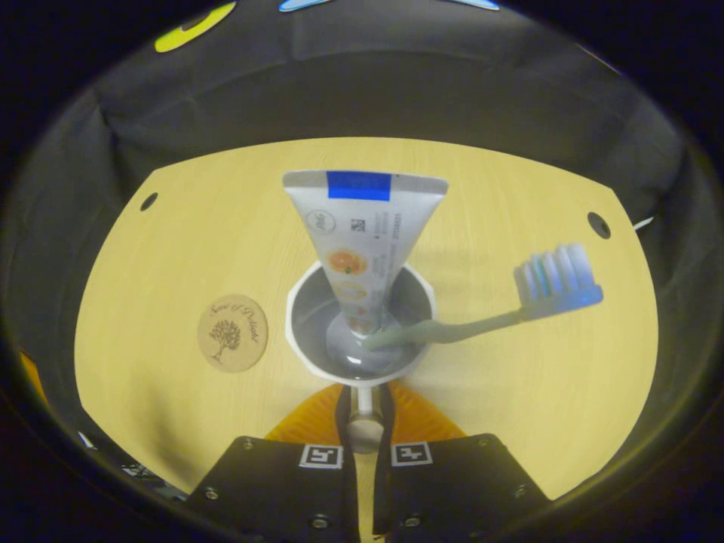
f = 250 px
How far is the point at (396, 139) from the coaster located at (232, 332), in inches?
16.4 inches
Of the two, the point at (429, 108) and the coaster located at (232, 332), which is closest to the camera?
the coaster located at (232, 332)
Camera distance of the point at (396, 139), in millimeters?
369 millimeters
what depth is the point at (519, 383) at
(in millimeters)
175 millimeters
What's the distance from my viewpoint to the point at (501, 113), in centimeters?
27.5 centimeters
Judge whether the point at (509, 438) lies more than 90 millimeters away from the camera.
yes
